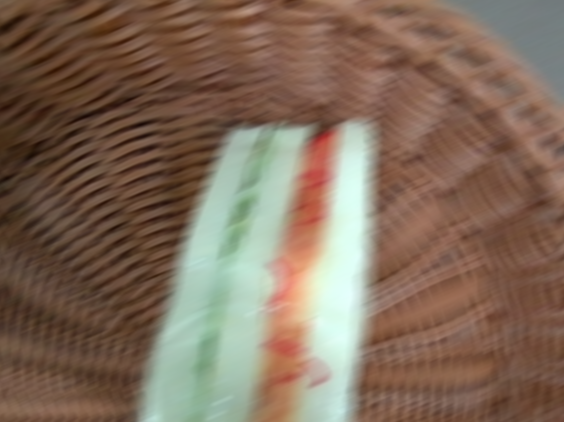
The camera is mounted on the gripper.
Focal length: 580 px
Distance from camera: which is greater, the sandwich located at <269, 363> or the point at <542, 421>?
the point at <542, 421>

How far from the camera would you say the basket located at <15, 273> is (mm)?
223 millimetres

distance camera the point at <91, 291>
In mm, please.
222 millimetres

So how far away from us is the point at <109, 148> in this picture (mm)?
216 millimetres

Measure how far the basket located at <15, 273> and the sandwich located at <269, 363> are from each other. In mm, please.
132 millimetres

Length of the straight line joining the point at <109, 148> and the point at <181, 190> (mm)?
30 millimetres

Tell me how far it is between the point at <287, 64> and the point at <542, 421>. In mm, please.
153 millimetres

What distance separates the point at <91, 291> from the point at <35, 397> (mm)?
49 millimetres

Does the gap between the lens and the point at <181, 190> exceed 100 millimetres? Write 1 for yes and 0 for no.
1

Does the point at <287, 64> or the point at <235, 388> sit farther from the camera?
the point at <287, 64>

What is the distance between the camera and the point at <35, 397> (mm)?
226 millimetres

